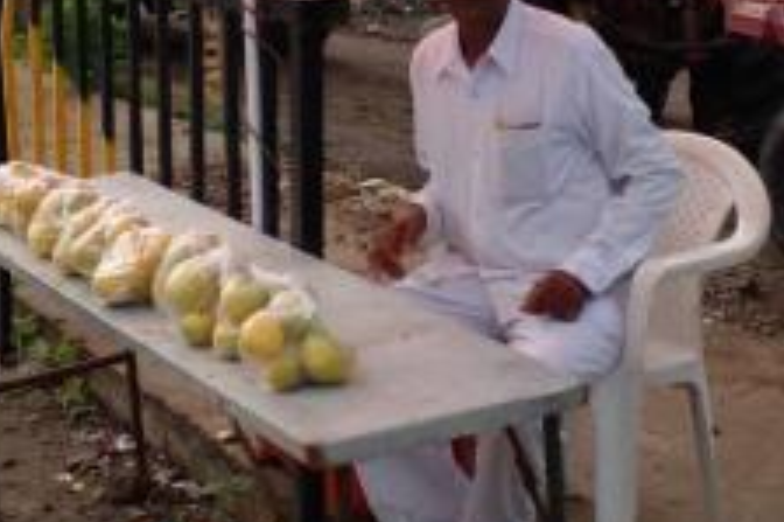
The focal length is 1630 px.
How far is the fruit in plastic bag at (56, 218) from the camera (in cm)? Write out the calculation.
Opposite edges: (87, 181), (32, 251)
Actual span: about 21.2 cm
Span in the image = sqrt((87 - 32)^2 + (251 - 181)^2) = 89 px
Depth = focal length * actual span / span in the image = 1630 * 21.2 / 89 = 388.3 cm
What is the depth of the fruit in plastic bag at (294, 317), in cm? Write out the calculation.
Opposite edges: (289, 288), (289, 340)
Actual span: about 9.4 cm
Span in the image = 340 - 288 = 52 px
Depth = focal length * actual span / span in the image = 1630 * 9.4 / 52 = 294.7 cm
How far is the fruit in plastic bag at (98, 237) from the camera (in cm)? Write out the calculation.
Opposite edges: (57, 268), (124, 203)
Actual span: about 20.6 cm
Span in the image = sqrt((124 - 57)^2 + (268 - 203)^2) = 93 px
Depth = focal length * actual span / span in the image = 1630 * 20.6 / 93 = 361.1 cm
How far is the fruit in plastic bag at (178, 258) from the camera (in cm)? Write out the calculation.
Opposite edges: (152, 296), (214, 236)
Actual span: about 17.8 cm
Span in the image = sqrt((214 - 152)^2 + (296 - 236)^2) = 86 px
Depth = focal length * actual span / span in the image = 1630 * 17.8 / 86 = 337.4 cm
